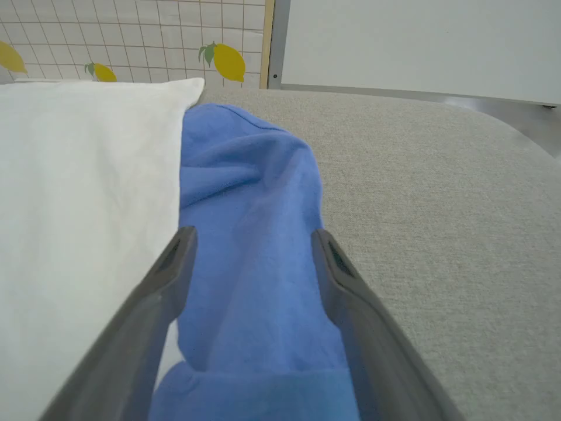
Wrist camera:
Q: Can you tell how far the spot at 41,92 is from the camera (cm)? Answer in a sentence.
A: The spot at 41,92 sits about 22.2 centimeters away.
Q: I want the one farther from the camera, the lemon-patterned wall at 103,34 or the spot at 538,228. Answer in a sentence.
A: The lemon-patterned wall at 103,34 is farther.
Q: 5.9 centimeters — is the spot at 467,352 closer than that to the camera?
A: no
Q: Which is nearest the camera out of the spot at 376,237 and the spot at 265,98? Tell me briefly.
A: Looks like the spot at 376,237.
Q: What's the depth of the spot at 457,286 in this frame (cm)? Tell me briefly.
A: 16.0 centimeters, roughly.
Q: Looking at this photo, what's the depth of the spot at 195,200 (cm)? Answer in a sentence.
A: The camera is 15.6 centimeters from the spot at 195,200.
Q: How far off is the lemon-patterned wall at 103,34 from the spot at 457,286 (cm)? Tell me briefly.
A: 85.8 centimeters
